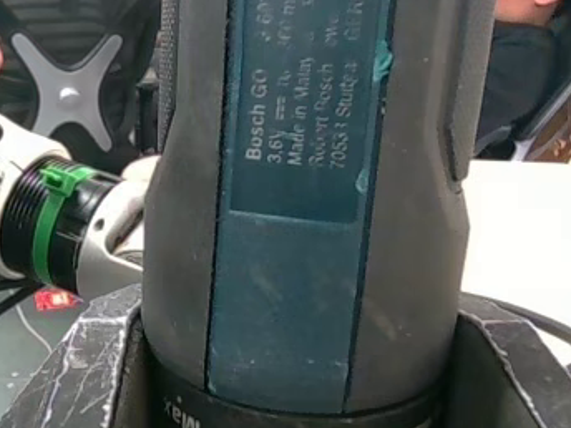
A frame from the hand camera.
depth at the spot at pixel [297, 199]:
6 cm
the spot at pixel [264, 68] depth:
6 cm
distance camera to the spot at pixel [352, 95]:
6 cm
the spot at pixel [281, 340] depth from viewpoint:
7 cm
